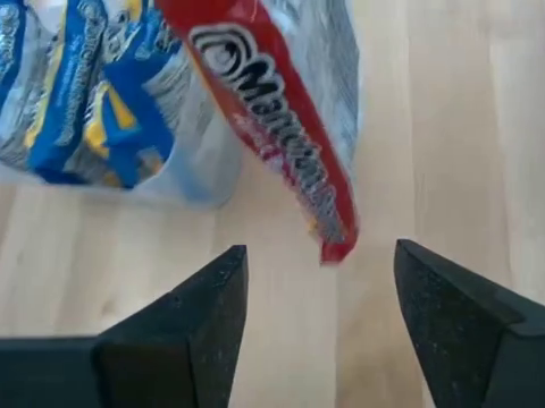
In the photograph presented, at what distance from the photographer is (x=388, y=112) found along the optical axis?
251mm

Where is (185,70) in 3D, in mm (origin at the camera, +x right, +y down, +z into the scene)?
(-46, -71, 195)

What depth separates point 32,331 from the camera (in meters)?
0.323

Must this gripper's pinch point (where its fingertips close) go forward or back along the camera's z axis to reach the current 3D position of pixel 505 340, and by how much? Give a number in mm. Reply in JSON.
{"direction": "back", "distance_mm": 52}

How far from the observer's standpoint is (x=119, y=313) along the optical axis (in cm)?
29.1

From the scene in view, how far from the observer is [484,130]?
0.222 metres

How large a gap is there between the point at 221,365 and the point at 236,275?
0.020 meters

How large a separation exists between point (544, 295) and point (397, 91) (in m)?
0.153

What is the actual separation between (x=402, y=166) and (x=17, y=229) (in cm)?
37.2

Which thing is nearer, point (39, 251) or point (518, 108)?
point (518, 108)

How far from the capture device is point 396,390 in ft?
0.660

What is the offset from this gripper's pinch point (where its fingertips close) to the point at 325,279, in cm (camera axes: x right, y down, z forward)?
(2.1, 3.0, 12.6)

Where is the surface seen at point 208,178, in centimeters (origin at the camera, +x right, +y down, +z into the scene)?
(-4.2, -1.7, 24.5)

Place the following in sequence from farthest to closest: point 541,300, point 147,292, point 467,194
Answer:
1. point 147,292
2. point 467,194
3. point 541,300

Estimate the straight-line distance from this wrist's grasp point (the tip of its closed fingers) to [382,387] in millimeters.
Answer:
137

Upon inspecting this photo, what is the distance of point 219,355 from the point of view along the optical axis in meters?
0.076

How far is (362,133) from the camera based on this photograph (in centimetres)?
25.5

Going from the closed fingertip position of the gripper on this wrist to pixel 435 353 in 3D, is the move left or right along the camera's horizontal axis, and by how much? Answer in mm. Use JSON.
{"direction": "right", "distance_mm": 23}

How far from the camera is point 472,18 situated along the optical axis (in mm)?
246

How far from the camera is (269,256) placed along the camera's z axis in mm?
255

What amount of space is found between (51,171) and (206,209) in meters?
0.107

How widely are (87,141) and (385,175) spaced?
187 millimetres

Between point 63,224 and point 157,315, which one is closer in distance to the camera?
point 157,315

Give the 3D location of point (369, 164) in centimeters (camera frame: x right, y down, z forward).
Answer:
(6.6, -2.6, 24.6)

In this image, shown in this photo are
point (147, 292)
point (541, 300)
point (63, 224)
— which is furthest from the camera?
point (63, 224)

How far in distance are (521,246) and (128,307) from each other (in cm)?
27.3

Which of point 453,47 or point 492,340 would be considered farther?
point 453,47
